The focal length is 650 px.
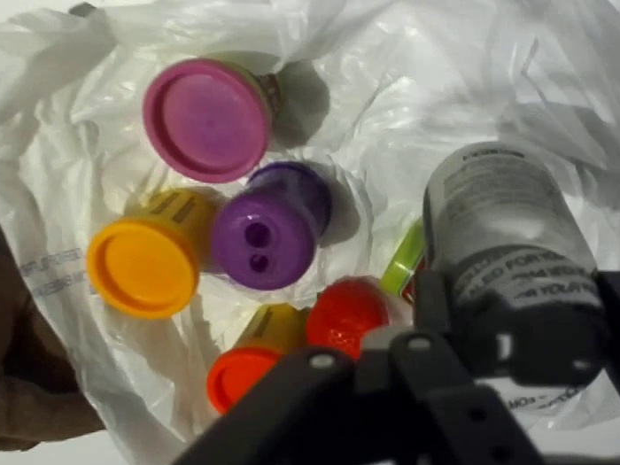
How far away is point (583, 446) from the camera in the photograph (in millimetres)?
387

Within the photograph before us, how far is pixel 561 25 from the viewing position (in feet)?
0.774

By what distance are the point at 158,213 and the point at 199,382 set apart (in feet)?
0.371

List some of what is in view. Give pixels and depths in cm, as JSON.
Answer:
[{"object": "grey-white can", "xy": [504, 206], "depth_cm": 18.1}]

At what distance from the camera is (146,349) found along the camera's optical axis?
0.354 meters

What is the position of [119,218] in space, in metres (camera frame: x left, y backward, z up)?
(0.092, -0.335, 0.007)

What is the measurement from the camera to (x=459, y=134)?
0.298m

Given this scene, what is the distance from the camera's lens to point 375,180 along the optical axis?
1.043 feet

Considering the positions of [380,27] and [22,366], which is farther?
[22,366]

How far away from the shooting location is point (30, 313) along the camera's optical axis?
388 mm

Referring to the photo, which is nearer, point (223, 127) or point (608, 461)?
point (608, 461)

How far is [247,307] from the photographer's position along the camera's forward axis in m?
0.376

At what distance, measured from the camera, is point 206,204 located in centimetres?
34.5

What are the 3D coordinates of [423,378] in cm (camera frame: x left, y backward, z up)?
(-2.0, -11.2, -2.6)

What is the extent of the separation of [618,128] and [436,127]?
82 mm

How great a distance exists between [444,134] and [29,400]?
26.1 centimetres

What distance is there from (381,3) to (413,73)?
0.038 m
